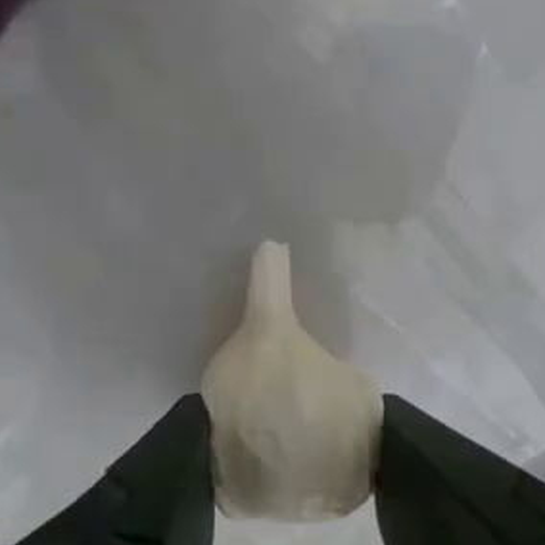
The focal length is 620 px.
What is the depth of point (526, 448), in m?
0.137
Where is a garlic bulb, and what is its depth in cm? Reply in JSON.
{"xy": [292, 400], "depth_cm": 9.5}
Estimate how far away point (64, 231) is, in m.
0.095
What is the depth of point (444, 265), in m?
0.109
